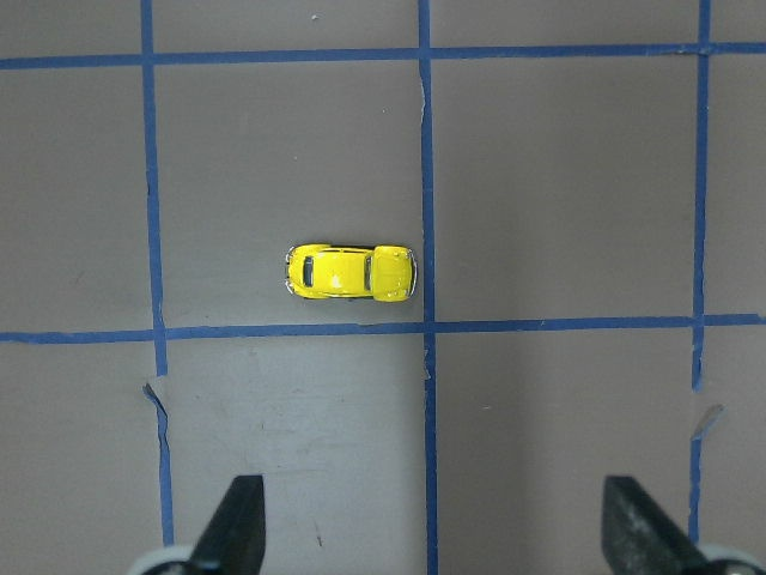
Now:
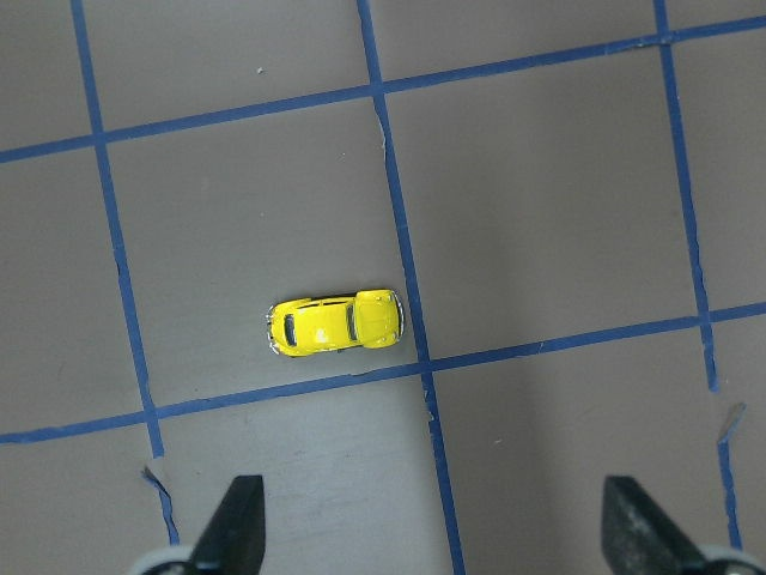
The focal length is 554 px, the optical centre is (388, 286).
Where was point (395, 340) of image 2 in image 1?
[405, 297]
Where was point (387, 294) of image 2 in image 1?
[404, 251]
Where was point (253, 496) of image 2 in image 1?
on the gripper
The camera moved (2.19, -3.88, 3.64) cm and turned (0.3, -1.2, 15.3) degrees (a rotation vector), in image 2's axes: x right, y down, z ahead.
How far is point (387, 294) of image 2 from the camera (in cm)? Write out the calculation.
In image 1: (404, 251)
Lens distortion: small
Without the rotation = (404, 251) rotated by (-0.3, 1.2, -15.3) degrees = (406, 249)
Parallax in y = 249 − 294 = -45 px
Pixels from centre = 249 − 286 = -37 px
Depth = (focal length × move down − pixels from centre × move ahead) ÷ parallax = (554 × (-3.88) − (-37) × 3.64) ÷ (-45) = (-2149.52 − (-134.68)) ÷ (-45) = -2014.84 ÷ (-45) = 44.8 cm
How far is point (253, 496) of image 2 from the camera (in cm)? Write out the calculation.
In image 1: it moves with the camera, so can't triangulate
Estimated depth ≈ 13.4 cm
